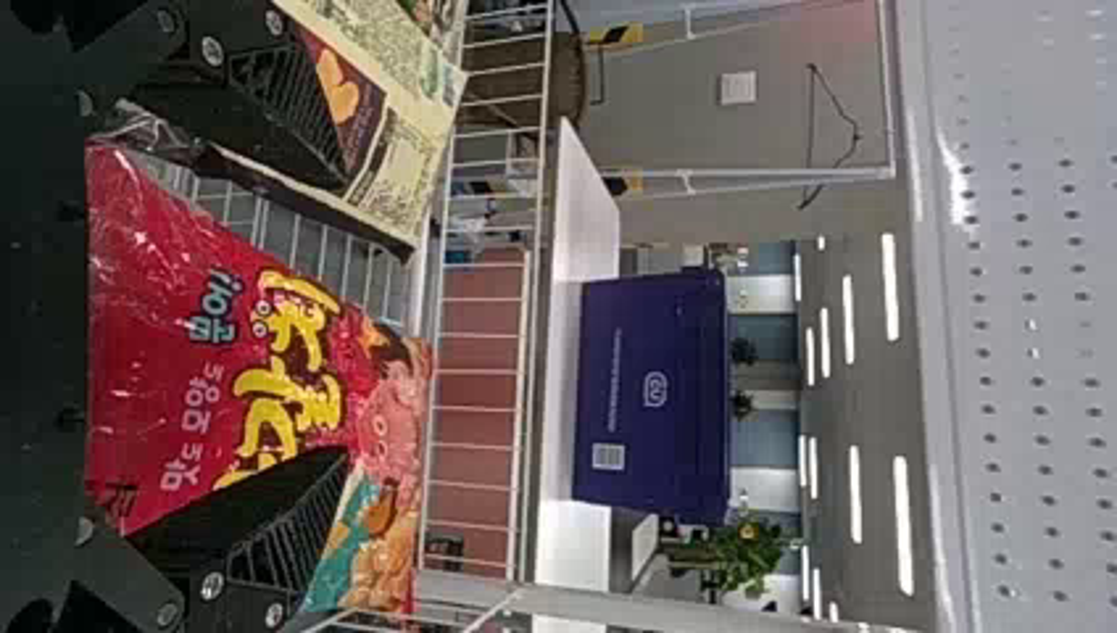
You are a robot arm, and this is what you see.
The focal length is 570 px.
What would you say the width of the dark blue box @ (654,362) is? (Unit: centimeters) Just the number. 32.7
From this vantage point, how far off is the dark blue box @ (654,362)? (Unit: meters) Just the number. 1.241
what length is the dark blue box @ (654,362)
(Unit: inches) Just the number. 19.5
